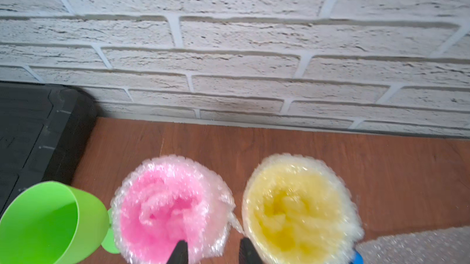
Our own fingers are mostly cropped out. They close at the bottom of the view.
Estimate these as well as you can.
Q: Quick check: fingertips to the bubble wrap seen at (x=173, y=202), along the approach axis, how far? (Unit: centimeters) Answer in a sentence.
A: Only counting the approach direction, the bubble wrap seen at (x=173, y=202) is forward of the fingertip plane by 8.9 cm.
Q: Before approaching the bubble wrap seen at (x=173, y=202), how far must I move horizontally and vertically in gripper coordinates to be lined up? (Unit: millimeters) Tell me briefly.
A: Move 45 mm left and 54 mm down.
